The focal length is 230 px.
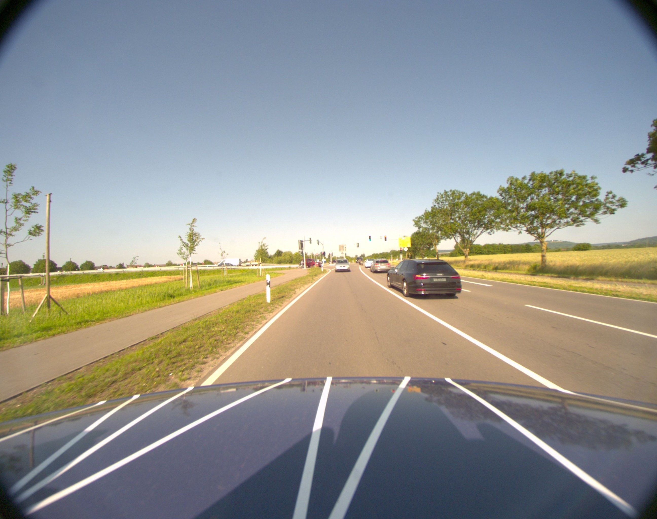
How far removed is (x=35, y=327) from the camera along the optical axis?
724cm

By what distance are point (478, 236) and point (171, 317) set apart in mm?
39756

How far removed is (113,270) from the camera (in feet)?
166

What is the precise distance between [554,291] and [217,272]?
5077 centimetres

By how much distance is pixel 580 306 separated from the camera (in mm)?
7270

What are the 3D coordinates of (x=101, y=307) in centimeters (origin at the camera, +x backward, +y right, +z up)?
(-986, -975, -195)

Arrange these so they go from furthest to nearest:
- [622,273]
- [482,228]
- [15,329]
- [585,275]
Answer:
[482,228] > [585,275] > [622,273] > [15,329]

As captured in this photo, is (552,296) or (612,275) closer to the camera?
(552,296)

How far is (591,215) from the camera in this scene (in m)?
18.7

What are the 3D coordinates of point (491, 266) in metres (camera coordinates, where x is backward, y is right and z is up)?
(-28.91, 20.28, -0.55)

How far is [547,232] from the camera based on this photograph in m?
21.6

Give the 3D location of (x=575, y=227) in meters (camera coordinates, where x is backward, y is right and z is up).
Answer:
(-22.00, 23.41, 3.31)

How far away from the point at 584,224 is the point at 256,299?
95.9 ft

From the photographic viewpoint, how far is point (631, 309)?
6697mm

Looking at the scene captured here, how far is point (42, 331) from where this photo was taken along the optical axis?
673 centimetres

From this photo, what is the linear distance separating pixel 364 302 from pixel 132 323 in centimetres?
790

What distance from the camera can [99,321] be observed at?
8112 millimetres

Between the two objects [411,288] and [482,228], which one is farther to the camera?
[482,228]

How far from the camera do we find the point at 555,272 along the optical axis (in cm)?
1971

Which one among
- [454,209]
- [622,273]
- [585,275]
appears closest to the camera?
[622,273]

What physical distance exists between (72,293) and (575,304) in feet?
93.4

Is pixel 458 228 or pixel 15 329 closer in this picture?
pixel 15 329

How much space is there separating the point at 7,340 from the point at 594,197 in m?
34.3
